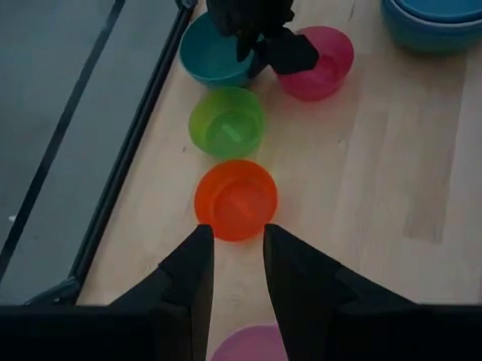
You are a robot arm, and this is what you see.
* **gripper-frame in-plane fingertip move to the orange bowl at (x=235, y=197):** right 2.4 cm, down 13.4 cm
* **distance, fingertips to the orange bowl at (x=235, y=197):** 38.9 cm
